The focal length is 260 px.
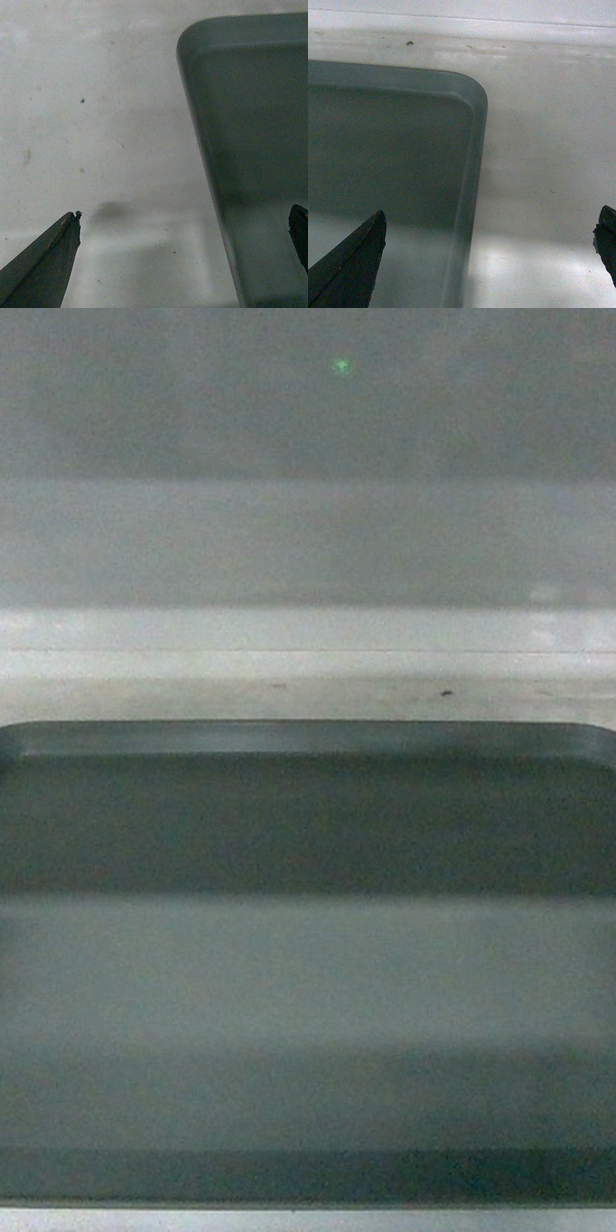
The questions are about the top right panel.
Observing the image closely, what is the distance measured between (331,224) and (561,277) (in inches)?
4.86

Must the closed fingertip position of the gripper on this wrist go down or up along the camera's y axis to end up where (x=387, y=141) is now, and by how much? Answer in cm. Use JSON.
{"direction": "up", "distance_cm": 3.3}

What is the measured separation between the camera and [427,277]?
12.1cm

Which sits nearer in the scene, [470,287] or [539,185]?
[470,287]

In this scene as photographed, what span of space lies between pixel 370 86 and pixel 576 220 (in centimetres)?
17.9

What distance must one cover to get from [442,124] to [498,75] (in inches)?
3.00

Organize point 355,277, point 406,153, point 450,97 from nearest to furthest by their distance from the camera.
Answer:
point 355,277 < point 406,153 < point 450,97

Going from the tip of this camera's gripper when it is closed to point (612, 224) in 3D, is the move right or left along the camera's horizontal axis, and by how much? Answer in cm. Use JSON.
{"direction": "right", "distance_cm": 4.2}

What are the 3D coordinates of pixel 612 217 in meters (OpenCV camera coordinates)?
(0.054, 0.023, 0.090)

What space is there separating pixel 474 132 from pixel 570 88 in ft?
0.316

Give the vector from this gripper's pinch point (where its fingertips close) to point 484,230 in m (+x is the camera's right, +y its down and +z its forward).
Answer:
(0.002, 0.017, 0.037)

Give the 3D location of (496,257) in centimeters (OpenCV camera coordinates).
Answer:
(1.8, 5.3, 12.9)

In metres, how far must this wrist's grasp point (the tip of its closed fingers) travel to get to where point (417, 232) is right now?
0.050

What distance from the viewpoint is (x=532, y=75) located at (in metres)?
0.222

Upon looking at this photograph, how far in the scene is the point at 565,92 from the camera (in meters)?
0.208

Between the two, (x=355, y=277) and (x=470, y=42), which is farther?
(x=470, y=42)

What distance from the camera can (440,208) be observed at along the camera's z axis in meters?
0.143

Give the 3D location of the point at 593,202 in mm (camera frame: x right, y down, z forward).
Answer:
(77, 28, 148)

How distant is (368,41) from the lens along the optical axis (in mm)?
261

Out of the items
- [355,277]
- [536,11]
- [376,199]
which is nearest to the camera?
[355,277]

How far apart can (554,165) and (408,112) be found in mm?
110

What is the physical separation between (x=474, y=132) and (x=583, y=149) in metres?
0.074

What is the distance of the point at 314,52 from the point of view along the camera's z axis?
256 mm

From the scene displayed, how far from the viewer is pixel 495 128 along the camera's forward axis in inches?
7.30

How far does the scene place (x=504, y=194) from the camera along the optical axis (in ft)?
0.499

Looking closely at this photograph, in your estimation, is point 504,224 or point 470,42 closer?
point 504,224

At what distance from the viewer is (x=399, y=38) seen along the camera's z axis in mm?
262
